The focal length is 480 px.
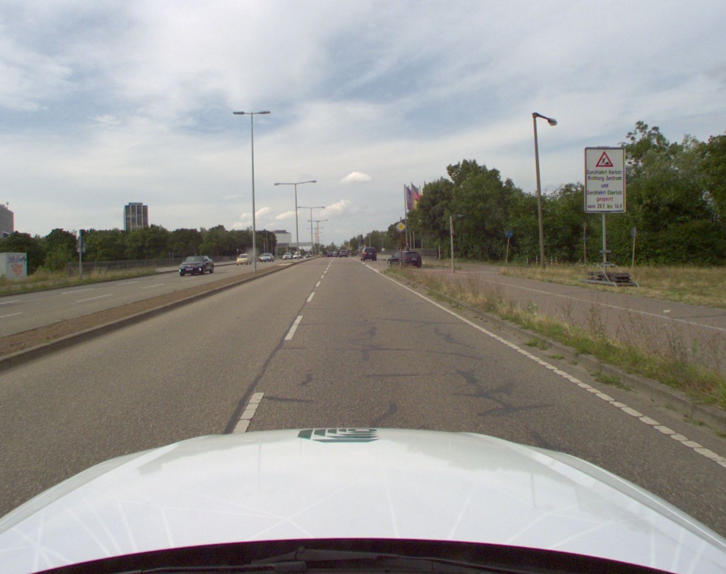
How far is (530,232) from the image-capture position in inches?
1683

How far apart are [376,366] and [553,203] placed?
117 ft

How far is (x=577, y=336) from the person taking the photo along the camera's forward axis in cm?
749

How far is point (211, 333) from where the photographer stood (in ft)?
29.4

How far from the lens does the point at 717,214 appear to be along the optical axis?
36.2m

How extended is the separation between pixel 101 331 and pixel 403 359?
572 cm

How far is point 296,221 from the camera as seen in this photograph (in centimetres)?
6266

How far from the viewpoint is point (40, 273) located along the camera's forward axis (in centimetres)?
3326

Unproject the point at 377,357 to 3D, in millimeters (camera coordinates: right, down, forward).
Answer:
(171, 960, 6864)

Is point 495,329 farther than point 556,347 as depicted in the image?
Yes

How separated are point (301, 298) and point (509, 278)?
8.78 meters

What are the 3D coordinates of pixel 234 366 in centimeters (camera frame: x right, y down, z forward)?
(-179, 107, 664)

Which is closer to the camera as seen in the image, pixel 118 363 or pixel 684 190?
pixel 118 363

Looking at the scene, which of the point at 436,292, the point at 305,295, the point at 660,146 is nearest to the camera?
the point at 436,292

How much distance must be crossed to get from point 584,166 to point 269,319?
1095cm

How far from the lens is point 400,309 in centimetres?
1229

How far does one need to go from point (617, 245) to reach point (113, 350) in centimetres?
3399

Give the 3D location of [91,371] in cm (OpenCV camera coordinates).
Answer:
(-357, 109, 616)

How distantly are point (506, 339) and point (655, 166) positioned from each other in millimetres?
35329

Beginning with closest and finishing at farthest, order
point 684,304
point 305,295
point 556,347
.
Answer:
1. point 556,347
2. point 684,304
3. point 305,295

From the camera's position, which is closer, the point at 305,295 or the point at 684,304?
the point at 684,304

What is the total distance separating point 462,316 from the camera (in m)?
11.1

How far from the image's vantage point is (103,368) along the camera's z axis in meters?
6.44
